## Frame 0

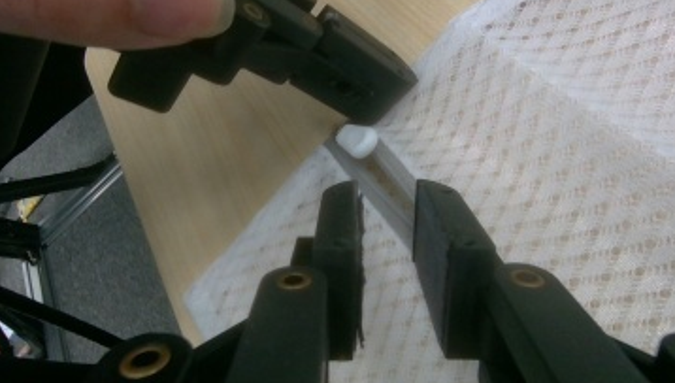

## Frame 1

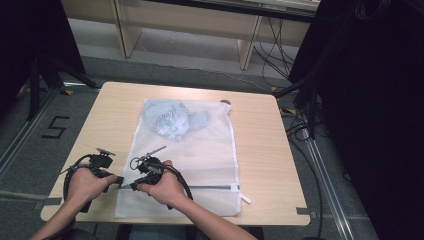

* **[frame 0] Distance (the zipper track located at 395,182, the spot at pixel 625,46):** 8.6 cm
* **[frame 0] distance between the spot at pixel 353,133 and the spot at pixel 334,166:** 1.5 cm
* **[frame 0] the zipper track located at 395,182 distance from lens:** 14.4 cm
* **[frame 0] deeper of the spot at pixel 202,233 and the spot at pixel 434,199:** The spot at pixel 202,233
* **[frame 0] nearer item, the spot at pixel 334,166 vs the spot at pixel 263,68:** The spot at pixel 263,68
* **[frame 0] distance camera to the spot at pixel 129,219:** 111.5 cm
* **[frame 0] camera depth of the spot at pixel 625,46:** 12.7 cm
